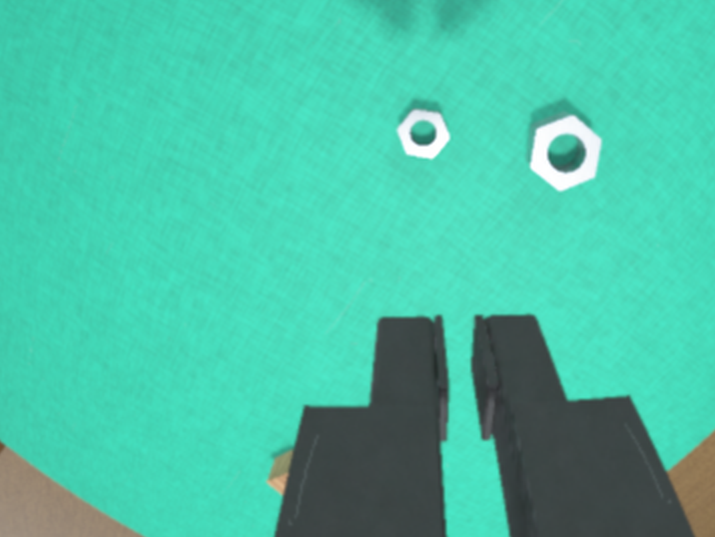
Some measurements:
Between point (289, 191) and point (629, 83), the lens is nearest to point (629, 83).
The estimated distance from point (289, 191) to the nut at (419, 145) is 8.9 centimeters.
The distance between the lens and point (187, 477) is 45.8 centimeters.
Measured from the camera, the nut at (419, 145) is 27.4 centimeters away.
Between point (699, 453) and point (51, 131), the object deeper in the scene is point (699, 453).
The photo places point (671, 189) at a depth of 26.4 centimeters.
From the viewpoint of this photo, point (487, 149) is 27.6 centimeters away.
